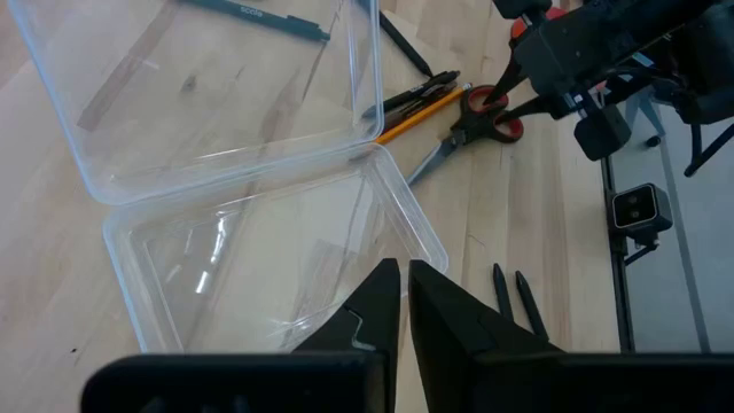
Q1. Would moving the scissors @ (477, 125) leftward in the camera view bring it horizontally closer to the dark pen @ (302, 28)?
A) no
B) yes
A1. B

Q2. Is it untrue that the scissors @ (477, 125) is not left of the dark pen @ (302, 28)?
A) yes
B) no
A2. B

